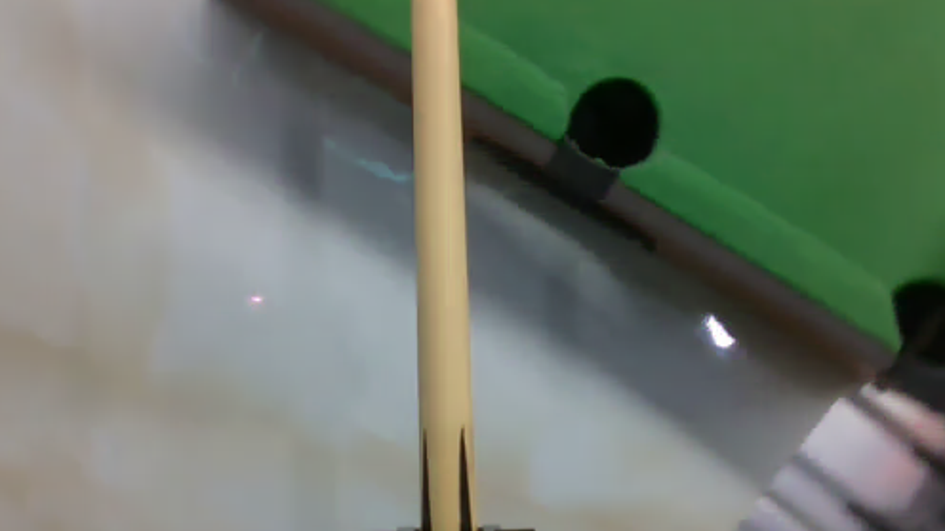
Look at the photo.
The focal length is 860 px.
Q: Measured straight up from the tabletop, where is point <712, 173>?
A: 5.6 centimeters.
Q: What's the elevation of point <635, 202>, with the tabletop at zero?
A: 7.1 centimeters.
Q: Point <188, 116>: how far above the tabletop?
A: 0.0 centimeters.
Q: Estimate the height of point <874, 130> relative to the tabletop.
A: 5.7 centimeters.
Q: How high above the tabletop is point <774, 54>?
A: 5.6 centimeters.
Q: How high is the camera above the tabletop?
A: 38.8 centimeters.
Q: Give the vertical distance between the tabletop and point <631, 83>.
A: 5.2 centimeters.
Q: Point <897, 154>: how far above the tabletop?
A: 5.7 centimeters.
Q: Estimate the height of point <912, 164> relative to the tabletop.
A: 5.7 centimeters.
